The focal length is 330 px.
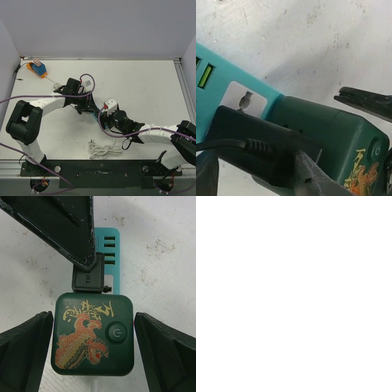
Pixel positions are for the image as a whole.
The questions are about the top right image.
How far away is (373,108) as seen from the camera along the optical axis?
0.182 m

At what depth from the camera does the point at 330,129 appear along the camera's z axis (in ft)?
0.557

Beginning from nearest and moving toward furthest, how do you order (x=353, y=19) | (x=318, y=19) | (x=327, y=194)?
1. (x=327, y=194)
2. (x=318, y=19)
3. (x=353, y=19)

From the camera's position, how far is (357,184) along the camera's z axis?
0.177 meters

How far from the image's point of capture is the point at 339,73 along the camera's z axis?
305mm

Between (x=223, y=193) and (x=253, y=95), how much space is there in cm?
9.5

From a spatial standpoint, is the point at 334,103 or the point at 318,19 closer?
the point at 318,19

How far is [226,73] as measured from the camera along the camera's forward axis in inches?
6.50

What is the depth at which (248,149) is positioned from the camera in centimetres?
14.8

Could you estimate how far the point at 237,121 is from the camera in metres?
0.161

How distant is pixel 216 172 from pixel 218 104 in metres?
0.045

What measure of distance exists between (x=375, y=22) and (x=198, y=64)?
0.726ft

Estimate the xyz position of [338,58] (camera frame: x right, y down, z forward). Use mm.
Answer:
(39, -34, 297)

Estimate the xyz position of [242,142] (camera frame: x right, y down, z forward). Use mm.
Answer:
(-24, 21, 148)

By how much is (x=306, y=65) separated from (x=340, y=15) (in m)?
0.053

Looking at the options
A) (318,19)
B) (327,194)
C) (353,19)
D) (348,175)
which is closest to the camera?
(327,194)

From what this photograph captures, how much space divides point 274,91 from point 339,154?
5.6 centimetres

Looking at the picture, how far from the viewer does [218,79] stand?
0.534ft

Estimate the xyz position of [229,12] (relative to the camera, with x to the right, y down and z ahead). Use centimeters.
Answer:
(-3.9, -5.0, 19.3)

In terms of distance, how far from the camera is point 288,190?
0.521 feet

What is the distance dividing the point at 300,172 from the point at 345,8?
0.645 ft

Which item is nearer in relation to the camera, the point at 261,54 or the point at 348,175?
the point at 348,175

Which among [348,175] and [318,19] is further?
[318,19]
